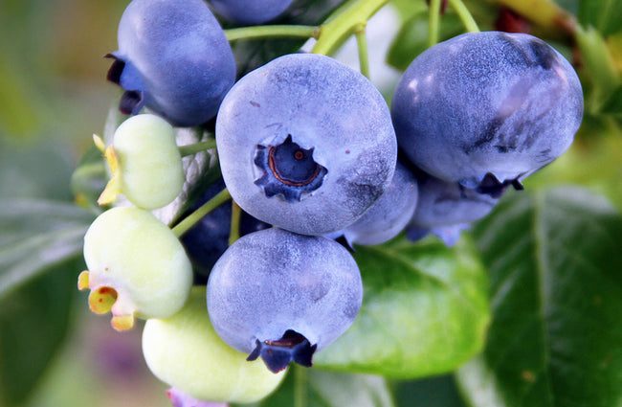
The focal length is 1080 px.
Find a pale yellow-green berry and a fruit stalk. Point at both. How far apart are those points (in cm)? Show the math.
Pale yellow-green berry: pixel (203, 358), depth ≈ 9.8 cm
Fruit stalk: pixel (272, 32), depth ≈ 10.4 cm
Offset across the image ≈ 3.1 cm
Depth offset = 10.4 - 9.8 = 0.6 cm
Distance = √(offset across the image² + depth offset²) = √(3.1² + 0.6²) = 3.2 cm
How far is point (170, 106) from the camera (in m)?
0.100
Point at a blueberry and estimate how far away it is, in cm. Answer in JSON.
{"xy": [487, 108], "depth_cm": 9.2}
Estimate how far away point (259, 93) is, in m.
0.086
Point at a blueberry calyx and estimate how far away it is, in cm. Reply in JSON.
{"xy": [288, 169], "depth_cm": 8.7}
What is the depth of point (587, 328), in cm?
14.2
